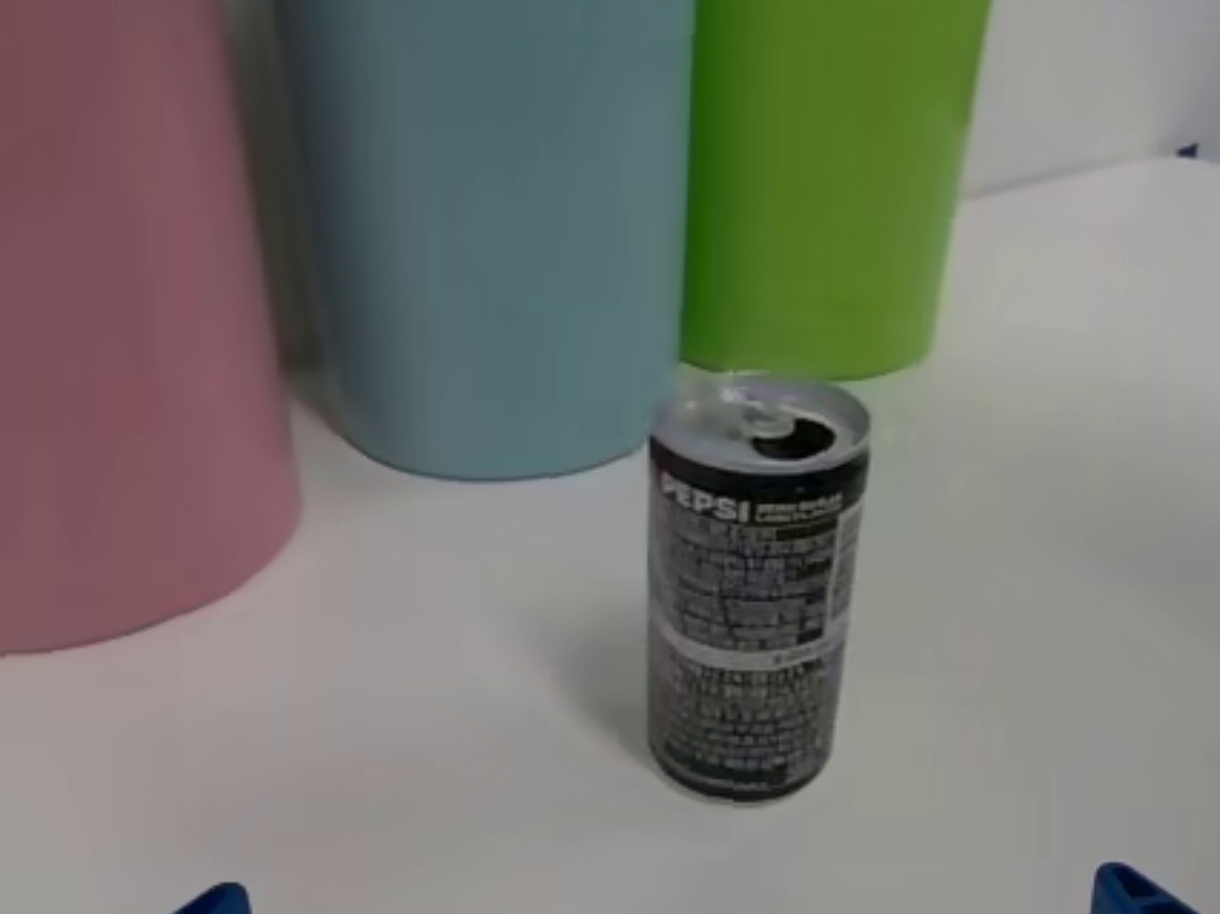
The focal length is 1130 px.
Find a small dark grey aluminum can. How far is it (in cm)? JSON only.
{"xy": [757, 588], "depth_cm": 26.2}
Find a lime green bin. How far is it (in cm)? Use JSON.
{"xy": [843, 81], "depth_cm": 45.2}
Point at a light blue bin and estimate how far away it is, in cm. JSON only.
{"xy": [473, 130], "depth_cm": 36.9}
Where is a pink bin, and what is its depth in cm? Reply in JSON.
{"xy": [113, 216], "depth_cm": 30.1}
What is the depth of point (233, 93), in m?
0.34
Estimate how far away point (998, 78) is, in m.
0.74
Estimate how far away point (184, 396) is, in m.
0.34
